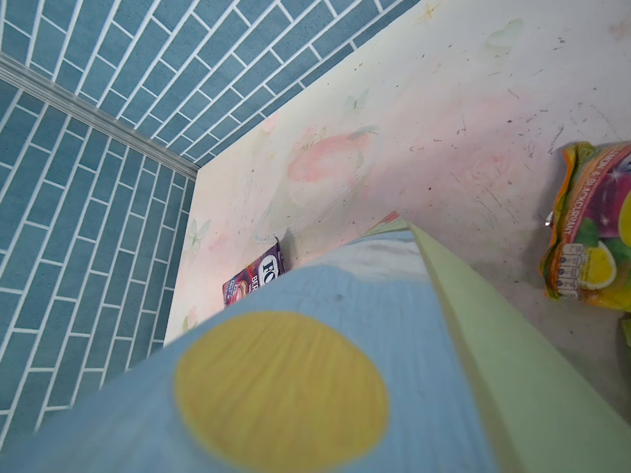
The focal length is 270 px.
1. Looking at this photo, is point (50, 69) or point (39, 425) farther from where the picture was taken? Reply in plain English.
Of point (50, 69) and point (39, 425), the more remote from the camera is point (50, 69).
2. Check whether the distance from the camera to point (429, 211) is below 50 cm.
Yes
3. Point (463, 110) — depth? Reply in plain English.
The photo places point (463, 110) at a depth of 33.0 cm.
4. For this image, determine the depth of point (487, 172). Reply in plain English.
From the viewpoint of this photo, point (487, 172) is 28.9 cm away.
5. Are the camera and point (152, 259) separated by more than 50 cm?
Yes
